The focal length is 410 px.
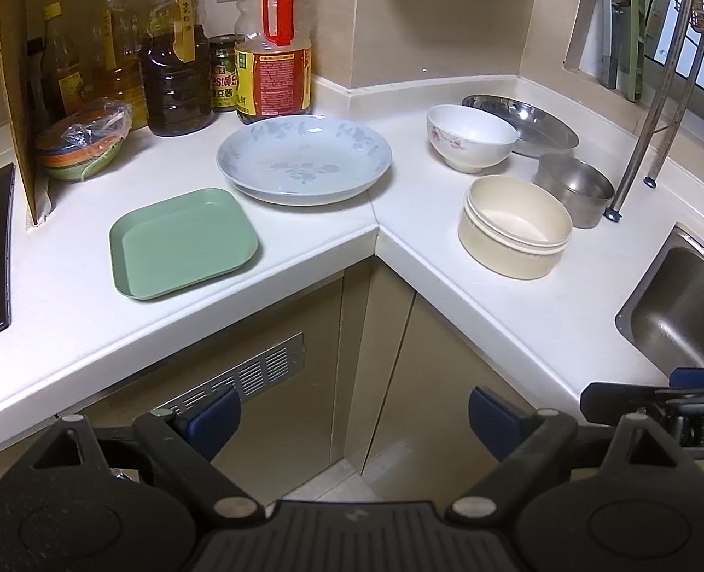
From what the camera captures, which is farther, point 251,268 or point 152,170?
point 152,170

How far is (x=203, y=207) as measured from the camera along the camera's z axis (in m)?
0.421

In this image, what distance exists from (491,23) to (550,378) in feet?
2.199

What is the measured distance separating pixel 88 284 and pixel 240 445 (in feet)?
1.184

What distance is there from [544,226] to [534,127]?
328mm

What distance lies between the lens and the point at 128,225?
1.284ft

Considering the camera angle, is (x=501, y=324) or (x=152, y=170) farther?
(x=152, y=170)

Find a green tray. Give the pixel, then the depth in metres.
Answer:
(184, 242), 0.383 metres

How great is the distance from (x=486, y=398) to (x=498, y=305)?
0.250 meters

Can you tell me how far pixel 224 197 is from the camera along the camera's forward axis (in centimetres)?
42.1

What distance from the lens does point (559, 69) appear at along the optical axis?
693 millimetres

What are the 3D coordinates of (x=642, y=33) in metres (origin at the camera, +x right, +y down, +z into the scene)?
(0.578, -0.510, 0.545)

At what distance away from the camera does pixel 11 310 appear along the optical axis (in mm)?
307

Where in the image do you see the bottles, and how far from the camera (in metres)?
(273, 54), 0.489 metres

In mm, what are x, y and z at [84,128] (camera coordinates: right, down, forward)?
(-336, -199, 407)

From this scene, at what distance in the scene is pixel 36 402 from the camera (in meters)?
0.260

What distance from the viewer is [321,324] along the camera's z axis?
514mm

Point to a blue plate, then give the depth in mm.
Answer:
[304,158], 494 mm

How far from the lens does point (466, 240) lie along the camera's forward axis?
397 millimetres

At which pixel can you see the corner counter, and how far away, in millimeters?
(311, 251), 385 millimeters

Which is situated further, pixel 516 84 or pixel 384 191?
pixel 516 84
